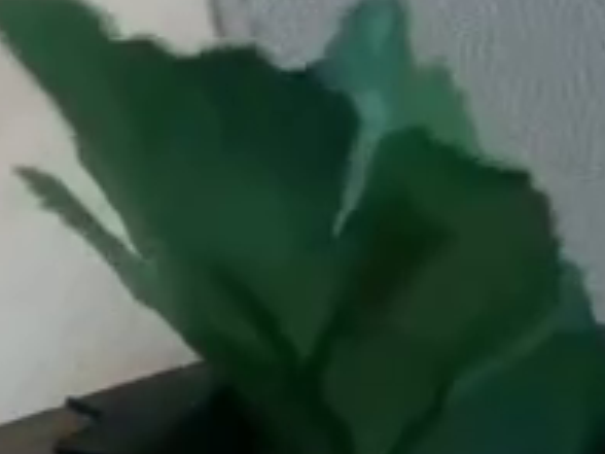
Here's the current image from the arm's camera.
Prompt: Say the depth of the green leaves near <353, 362>. No need to be exact.
Response: 82 mm.

Prompt: depth of the spot at pixel <63, 257>
No need to be exact.
Response: The spot at pixel <63, 257> sits about 128 mm away.

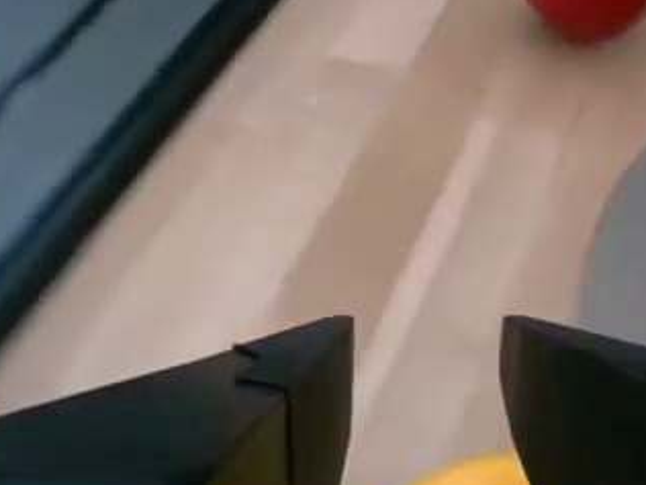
Prompt: Say the depth of the spot at pixel <505, 174>. No need to be exact.
Response: 312 mm.

Prompt: depth of the spot at pixel <90, 172>
No need to be exact.
Response: The spot at pixel <90, 172> sits about 324 mm away.

